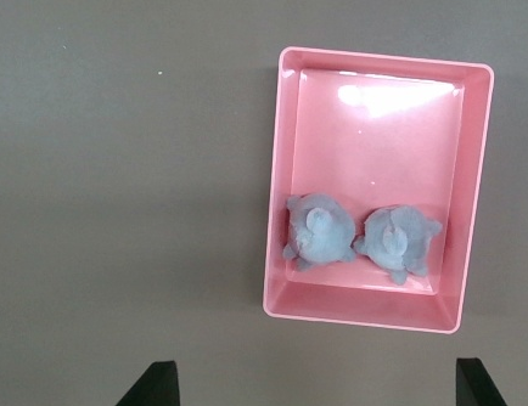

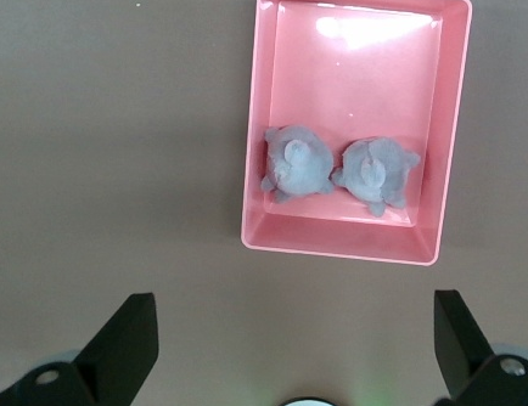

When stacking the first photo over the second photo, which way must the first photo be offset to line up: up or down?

up

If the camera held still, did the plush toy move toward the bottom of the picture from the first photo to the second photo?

no

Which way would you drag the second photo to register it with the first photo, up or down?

down

